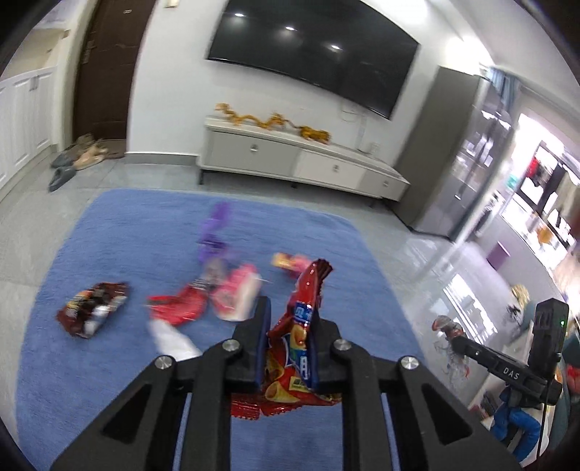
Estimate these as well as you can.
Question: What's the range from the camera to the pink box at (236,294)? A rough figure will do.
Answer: Approximately 0.25 m.

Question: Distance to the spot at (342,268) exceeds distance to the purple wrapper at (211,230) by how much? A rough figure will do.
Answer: Approximately 0.12 m.

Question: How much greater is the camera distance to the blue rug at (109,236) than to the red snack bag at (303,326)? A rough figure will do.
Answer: Approximately 0.18 m.

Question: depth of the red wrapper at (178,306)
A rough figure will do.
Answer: Approximately 0.23 m.

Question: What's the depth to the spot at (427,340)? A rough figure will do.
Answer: Approximately 0.93 m.

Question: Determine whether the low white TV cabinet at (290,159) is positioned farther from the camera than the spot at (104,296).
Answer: Yes.

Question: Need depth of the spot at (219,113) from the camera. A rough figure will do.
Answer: Approximately 1.31 m.

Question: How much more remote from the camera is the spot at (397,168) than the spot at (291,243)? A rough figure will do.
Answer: Approximately 1.64 m.

